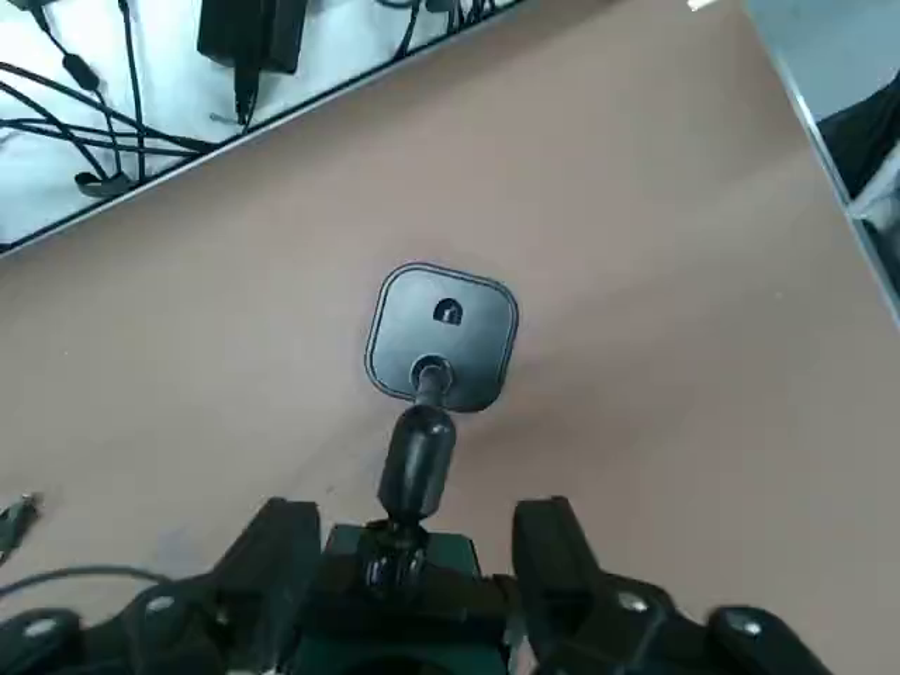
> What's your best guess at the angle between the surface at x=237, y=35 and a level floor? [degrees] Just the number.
23
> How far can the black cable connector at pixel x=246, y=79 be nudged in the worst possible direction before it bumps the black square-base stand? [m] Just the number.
0.190
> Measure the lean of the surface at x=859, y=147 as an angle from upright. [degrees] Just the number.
75
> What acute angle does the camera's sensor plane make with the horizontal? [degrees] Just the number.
2
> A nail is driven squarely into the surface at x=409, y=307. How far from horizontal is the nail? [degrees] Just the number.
87
